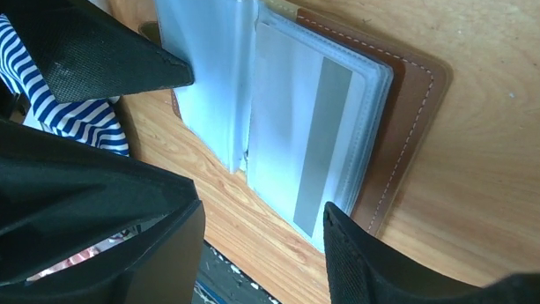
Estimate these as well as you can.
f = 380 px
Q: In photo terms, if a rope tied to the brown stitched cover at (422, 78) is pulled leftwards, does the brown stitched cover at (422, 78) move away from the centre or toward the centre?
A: toward the centre
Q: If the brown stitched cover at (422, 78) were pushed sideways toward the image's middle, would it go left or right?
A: left
